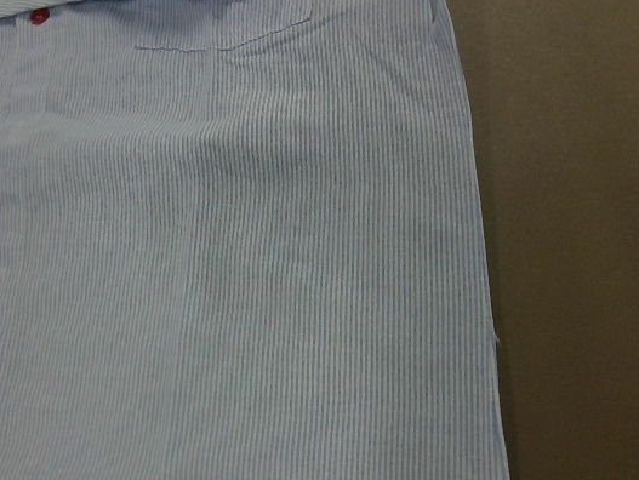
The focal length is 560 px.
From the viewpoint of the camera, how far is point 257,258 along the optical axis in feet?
0.958

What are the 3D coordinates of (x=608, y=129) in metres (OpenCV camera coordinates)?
(0.142, -0.055, 0.274)

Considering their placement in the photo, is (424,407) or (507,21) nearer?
(424,407)

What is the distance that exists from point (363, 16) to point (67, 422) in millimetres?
271

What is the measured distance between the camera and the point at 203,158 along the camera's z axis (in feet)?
1.014

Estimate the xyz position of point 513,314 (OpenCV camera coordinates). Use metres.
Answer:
(0.090, 0.035, 0.262)

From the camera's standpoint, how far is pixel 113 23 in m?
0.349

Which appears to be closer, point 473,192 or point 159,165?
point 473,192

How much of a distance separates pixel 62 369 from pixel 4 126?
0.519ft

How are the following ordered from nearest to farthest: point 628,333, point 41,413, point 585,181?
1. point 628,333
2. point 585,181
3. point 41,413

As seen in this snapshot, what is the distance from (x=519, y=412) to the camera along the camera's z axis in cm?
25.1

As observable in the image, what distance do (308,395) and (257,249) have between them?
0.078 metres

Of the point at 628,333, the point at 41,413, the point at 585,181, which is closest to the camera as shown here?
the point at 628,333

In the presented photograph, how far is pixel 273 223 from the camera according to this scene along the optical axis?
0.296 m

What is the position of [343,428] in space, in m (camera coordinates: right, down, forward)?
(0.011, 0.088, 0.263)

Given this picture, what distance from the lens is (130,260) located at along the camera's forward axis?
0.307 meters

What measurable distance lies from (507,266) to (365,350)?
0.259ft

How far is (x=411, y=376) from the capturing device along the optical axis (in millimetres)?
263

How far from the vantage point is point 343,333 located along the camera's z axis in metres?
0.274

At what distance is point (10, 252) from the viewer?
0.324m

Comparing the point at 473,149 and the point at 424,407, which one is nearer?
the point at 424,407

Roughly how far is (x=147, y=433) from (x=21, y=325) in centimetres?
9.7

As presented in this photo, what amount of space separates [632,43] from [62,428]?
1.155 feet
